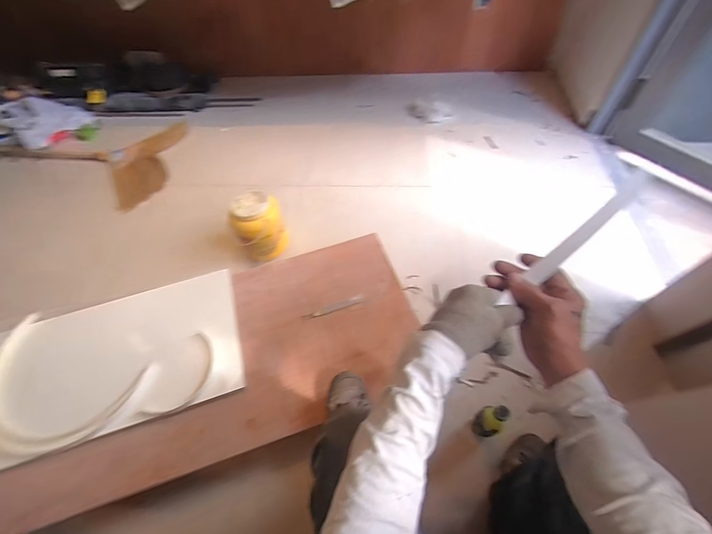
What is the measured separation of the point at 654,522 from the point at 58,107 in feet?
7.59

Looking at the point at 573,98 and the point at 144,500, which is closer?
the point at 144,500

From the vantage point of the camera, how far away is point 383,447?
317mm

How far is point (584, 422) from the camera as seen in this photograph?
357 millimetres

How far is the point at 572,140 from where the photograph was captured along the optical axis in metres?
1.35

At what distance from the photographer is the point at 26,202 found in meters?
1.40

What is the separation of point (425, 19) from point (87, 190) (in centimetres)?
164.2

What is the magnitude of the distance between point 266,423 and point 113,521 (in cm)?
38.6

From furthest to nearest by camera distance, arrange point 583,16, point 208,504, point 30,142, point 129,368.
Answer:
point 30,142
point 583,16
point 129,368
point 208,504

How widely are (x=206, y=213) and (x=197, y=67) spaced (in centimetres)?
77.5

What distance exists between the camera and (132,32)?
1670 millimetres

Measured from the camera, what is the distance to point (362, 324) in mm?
924

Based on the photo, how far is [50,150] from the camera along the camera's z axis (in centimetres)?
151.9

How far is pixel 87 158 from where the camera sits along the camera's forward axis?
150.1 centimetres

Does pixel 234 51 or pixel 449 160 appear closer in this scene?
pixel 449 160

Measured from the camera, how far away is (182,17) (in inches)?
64.20

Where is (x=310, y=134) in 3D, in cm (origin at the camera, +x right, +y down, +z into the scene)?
(-21.4, -62.7, 162.0)

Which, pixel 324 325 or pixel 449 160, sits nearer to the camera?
pixel 324 325

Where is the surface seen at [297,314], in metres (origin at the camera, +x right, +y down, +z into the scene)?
(-0.159, 0.130, 0.936)

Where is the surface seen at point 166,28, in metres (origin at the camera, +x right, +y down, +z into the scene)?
(-0.919, -1.157, 1.661)

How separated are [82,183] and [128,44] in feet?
2.62

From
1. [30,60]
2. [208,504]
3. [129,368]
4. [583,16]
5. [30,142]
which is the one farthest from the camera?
[30,60]

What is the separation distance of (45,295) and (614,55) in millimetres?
2375
